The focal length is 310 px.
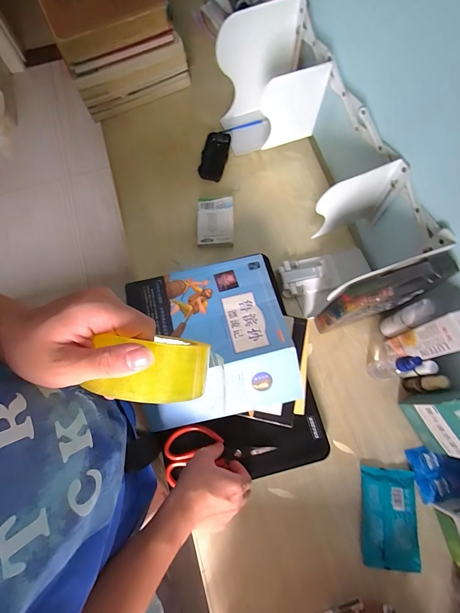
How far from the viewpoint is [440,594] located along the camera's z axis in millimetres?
434

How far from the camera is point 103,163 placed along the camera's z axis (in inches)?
62.18

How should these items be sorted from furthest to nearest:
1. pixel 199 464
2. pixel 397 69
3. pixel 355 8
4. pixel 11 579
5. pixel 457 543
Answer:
1. pixel 397 69
2. pixel 355 8
3. pixel 457 543
4. pixel 199 464
5. pixel 11 579

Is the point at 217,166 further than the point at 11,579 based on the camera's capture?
Yes

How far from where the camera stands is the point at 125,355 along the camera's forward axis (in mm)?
201

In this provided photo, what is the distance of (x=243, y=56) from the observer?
590 millimetres

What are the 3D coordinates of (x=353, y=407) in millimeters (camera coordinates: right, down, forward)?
(204, 170, 514)

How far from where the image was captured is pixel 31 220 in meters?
1.517

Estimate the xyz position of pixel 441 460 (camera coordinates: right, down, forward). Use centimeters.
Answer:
(33.2, 24.4, 49.0)

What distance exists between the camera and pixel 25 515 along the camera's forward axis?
19.7 centimetres

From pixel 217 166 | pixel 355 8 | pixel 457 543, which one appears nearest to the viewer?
pixel 457 543

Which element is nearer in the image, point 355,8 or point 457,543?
point 457,543

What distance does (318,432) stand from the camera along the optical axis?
47.7 centimetres

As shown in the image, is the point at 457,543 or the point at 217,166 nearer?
the point at 457,543

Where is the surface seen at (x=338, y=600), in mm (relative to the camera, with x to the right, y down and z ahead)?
(157, 427, 439)

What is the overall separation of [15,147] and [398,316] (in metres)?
1.915

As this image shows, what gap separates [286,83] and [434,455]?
641 mm

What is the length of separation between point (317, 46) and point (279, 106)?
0.107m

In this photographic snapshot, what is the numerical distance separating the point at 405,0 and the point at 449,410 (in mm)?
1776

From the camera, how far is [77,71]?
0.611 meters

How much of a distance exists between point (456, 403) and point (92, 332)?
0.432m

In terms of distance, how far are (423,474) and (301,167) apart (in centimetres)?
59.8

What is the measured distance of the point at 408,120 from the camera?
175.0 centimetres
